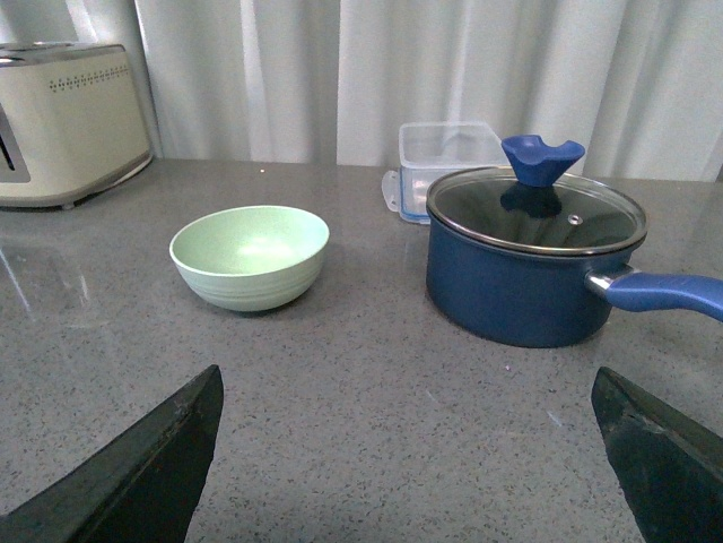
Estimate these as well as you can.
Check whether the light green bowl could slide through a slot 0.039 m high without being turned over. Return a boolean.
False
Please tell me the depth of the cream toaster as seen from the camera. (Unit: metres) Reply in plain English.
Estimated at 0.565 m.
